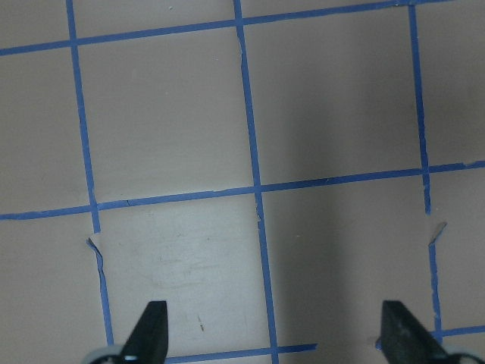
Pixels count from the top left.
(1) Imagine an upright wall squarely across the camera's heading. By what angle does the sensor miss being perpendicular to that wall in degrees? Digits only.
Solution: 3
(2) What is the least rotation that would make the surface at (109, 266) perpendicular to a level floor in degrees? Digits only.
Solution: 90
